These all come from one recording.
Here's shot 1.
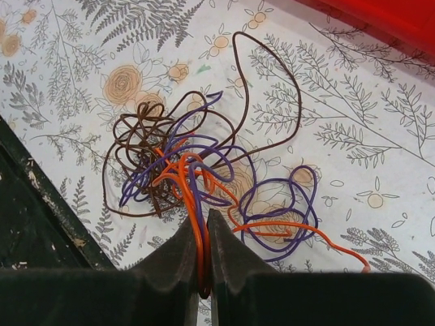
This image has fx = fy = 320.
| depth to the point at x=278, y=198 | 22.5 centimeters |
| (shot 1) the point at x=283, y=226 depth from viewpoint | 22.0 centimeters |
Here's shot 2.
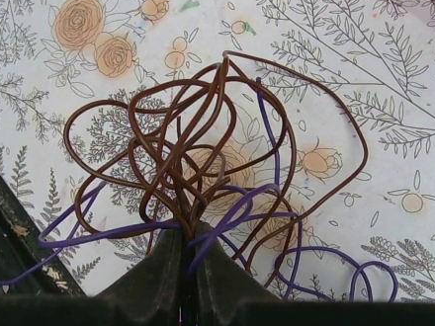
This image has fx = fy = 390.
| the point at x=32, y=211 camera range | 24.8 centimeters |
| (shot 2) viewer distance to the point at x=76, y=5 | 26.3 centimeters |
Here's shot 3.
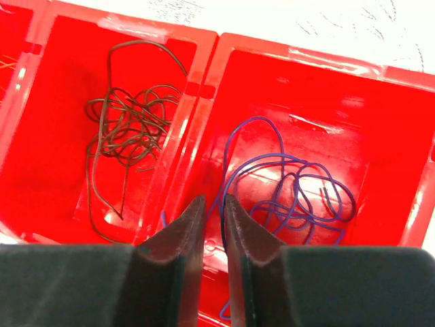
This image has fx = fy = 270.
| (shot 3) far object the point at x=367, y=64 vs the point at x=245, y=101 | the point at x=245, y=101 |
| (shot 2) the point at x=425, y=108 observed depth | 19.5 centimeters |
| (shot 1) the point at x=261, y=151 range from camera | 23.7 centimeters |
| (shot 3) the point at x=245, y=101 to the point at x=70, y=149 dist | 14.3 centimeters |
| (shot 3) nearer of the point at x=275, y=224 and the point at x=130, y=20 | the point at x=130, y=20 |
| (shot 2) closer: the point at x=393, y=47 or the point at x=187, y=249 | the point at x=187, y=249 |
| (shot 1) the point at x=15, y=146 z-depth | 32.7 centimeters |
